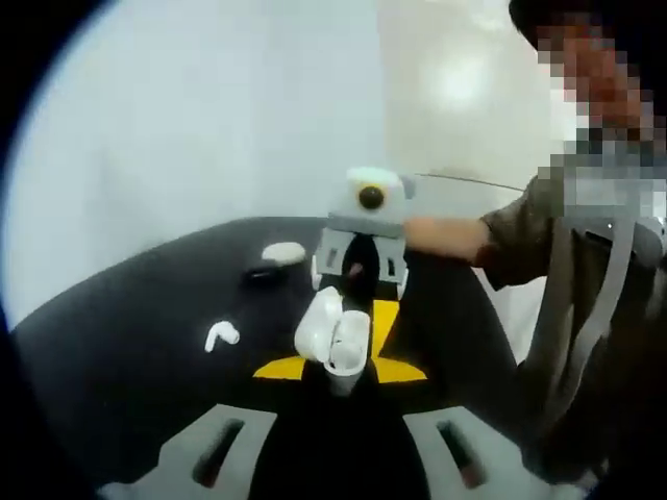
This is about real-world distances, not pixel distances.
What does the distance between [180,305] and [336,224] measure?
0.657 feet

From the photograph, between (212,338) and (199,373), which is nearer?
(199,373)

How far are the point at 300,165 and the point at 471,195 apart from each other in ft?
1.837

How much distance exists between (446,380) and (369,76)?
2.498 feet

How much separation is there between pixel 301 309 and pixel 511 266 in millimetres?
306

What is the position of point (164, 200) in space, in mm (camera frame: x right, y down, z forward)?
(-478, -150, 445)

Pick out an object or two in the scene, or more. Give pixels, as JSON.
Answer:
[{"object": "dark table", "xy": [125, 354]}]

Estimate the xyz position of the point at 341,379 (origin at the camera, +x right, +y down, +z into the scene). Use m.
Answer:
(0.001, 0.059, 0.093)

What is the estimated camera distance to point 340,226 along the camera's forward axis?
0.228 metres

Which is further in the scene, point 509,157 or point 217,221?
point 217,221

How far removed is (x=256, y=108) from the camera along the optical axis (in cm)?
65.5

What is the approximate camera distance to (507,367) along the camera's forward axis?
11.7 centimetres

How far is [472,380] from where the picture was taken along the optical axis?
0.114 metres

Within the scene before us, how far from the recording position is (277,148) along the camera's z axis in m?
0.695

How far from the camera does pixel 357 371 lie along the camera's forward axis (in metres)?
0.094

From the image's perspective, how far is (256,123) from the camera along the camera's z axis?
0.678 meters

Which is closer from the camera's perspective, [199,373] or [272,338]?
[199,373]

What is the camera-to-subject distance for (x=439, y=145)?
544mm
